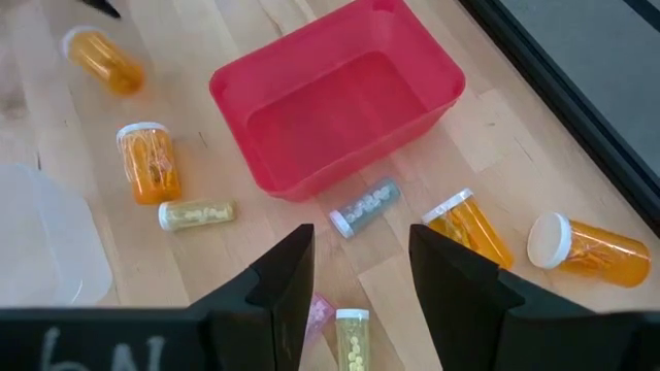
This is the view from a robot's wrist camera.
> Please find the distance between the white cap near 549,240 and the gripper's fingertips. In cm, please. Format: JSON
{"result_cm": 23.3}
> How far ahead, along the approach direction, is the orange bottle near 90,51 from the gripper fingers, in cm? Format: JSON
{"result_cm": 25.2}
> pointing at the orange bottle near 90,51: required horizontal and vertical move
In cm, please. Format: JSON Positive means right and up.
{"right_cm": -24.5, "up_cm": 6.6}
